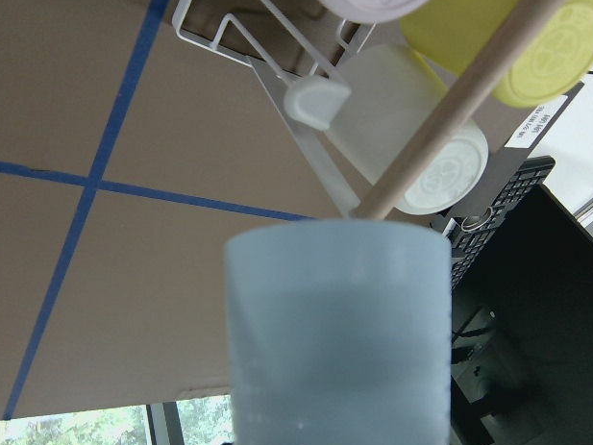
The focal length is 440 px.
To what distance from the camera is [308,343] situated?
0.10 metres

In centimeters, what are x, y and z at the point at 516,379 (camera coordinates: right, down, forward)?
(28.7, 20.4, 58.0)

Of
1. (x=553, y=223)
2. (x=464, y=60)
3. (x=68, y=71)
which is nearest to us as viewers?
(x=464, y=60)

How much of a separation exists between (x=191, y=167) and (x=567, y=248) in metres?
0.42

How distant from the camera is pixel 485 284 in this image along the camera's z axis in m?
0.62

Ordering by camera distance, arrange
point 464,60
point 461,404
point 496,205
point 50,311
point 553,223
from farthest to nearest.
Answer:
point 496,205 > point 461,404 > point 553,223 > point 50,311 > point 464,60

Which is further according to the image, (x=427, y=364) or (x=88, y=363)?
(x=88, y=363)

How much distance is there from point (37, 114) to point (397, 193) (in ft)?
0.79

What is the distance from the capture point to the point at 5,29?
0.25 metres

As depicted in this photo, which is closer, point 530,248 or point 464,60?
point 464,60

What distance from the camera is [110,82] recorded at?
11.53 inches

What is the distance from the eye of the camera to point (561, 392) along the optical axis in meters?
0.52

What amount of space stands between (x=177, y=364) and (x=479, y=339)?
425 mm

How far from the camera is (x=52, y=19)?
255mm

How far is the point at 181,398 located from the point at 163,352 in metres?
0.15

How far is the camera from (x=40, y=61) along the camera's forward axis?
0.879 feet

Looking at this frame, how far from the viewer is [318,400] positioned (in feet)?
0.31

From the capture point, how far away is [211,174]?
15.03 inches

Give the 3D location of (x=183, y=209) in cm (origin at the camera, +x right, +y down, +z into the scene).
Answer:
(-10.2, -1.2, 39.8)

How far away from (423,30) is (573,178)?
77.1cm

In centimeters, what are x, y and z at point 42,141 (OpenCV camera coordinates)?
(-17.5, -5.6, 30.6)

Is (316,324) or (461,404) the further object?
(461,404)

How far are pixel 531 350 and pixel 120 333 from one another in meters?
0.50
